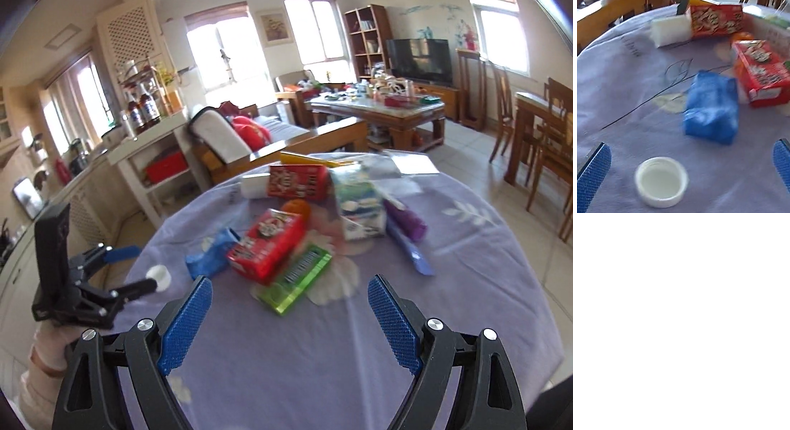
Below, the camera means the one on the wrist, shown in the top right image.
(1) Give me a length estimate for the white block near (671, 30).
[A] 64 millimetres
[B] 14 millimetres
[C] 30 millimetres
[D] 7 millimetres
Solution: A
(2) Is the white block near (671, 30)'s width bigger than 30 millimetres?
[A] Yes
[B] No
Solution: A
(3) Let me check the distance from the white-and-blue carton near (779, 34) to the white block near (671, 30).
[A] 41 millimetres
[B] 80 millimetres
[C] 308 millimetres
[D] 157 millimetres
Solution: D
(4) Which of the white bottle cap near (661, 182) and the lilac tablecloth near (617, 91) is at the greater distance from the camera?
[A] the lilac tablecloth
[B] the white bottle cap
Solution: A
(5) closest to cam between the white block near (671, 30) and the red carton near (764, 72)?
[A] the red carton
[B] the white block
Solution: A
